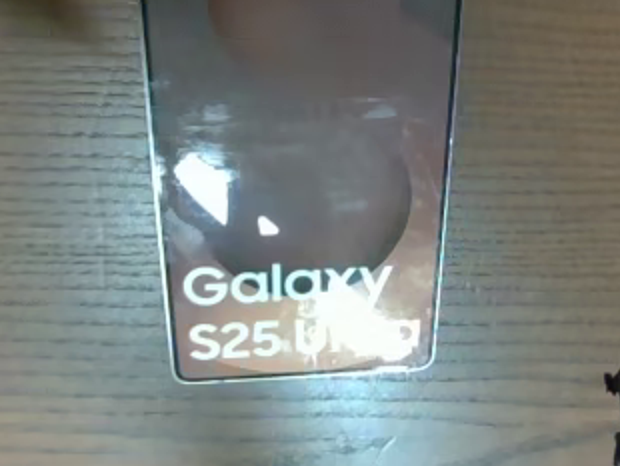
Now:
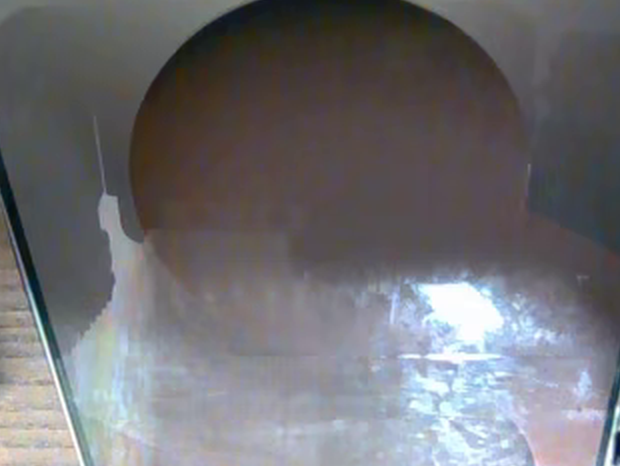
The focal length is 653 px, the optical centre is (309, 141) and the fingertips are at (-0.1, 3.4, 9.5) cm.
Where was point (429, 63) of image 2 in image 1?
out of view
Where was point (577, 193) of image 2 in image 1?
[421, 0]
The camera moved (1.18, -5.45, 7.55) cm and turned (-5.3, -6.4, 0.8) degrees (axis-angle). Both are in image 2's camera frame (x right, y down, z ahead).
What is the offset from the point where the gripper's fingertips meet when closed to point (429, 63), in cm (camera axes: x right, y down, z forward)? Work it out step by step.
Match in image 1: out of view, so can't triangulate
Estimated depth ≈ 7.6 cm
Right of the camera = (x - centre x) · depth / focal length = (429 - 309) · 7.6 / 653 = 1.4 cm
Down from the camera = (y - centre y) · depth / focal length = (63 - 141) · 7.6 / 653 = -0.9 cm
Offset = (right, down, depth) - fingertips = (1.4, -0.9, 7.6) - (-0.1, 3.4, 9.5) = (1.5, -4.3, -1.9) cm
If I closed now, would that point be between the fingertips? no
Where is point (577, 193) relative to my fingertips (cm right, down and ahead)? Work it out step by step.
Match in image 1: (421, 0)
Lens distortion: small
Corrected for the turn = (421, 0) rotated by (5.3, 6.4, -0.8) degrees = (499, -72)
Disparity in y = -72 - 193 = -265 px
Pixels from centre = -72 - 141 = -213 px
Depth = (focal length · move down - pixels from centre · move ahead) / disparity = (653 · (-5.45) - (-213) · 7.55) / (-265) = (-3558.85 - (-1608.15)) / (-265) = -1950.7 / (-265) = 7.4 cm
Right of the camera = (x - centre x) · depth / focal length = (577 - 309) · 7.4 / 653 = 3.0 cm
Down from the camera = (y - centre y) · depth / focal length = (193 - 141) · 7.4 / 653 = 0.6 cm
Offset = (right, down, depth) - fingertips = (3.0, 0.6, 7.4) - (-0.1, 3.4, 9.5) = (3.1, -2.8, -2.1) cm
If I closed now, would that point be between the fingertips? no
